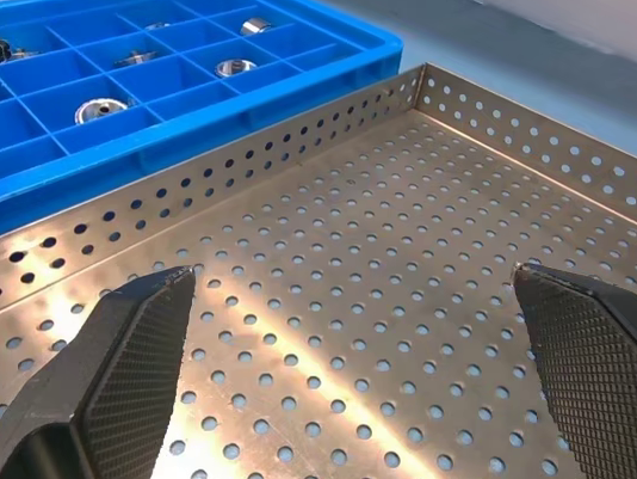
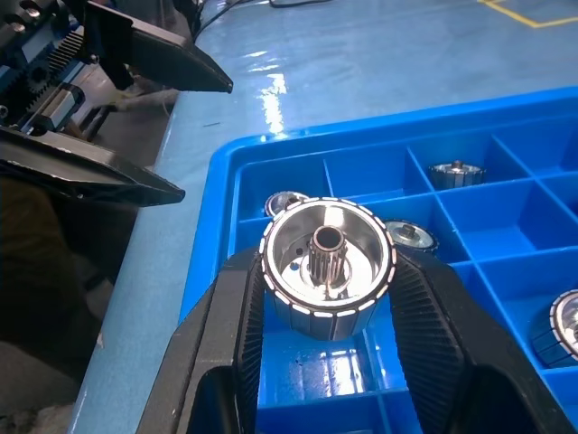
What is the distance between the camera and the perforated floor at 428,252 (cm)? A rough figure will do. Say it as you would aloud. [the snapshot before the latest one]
thirty centimetres
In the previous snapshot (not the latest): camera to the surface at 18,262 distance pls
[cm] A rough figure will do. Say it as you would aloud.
twenty-three centimetres
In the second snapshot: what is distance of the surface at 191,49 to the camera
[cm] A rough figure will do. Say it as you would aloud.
seventeen centimetres
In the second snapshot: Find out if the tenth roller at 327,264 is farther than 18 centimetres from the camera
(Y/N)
N
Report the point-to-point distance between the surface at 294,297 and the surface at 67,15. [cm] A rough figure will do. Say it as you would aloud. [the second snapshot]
sixteen centimetres
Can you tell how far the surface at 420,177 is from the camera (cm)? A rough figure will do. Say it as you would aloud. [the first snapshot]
thirty-six centimetres
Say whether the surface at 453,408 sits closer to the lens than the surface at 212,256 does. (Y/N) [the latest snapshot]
Y
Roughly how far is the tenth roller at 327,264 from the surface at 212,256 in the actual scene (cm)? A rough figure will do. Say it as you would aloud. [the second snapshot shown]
eight centimetres
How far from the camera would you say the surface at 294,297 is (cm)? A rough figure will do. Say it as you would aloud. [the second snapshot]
eight centimetres
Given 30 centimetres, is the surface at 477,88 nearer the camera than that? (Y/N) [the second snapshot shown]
N
